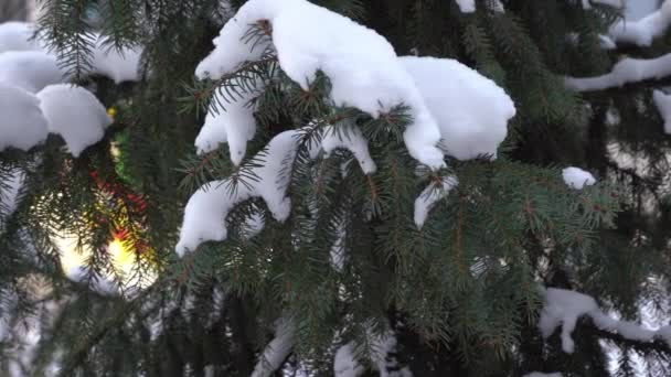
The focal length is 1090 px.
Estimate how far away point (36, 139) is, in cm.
160.1
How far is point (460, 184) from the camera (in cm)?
122.4
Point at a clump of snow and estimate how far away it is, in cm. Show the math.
Position in the image: (226, 198)
Opposite edges: (177, 245), (298, 141)
Size in pixels = √((298 - 177)² + (245 - 141)²) = 160 px
True size ≈ 19.0 cm
Distance = focal length · true size / size in pixels = 1090 · 19.0 / 160 = 129.4 cm
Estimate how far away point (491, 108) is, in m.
1.244
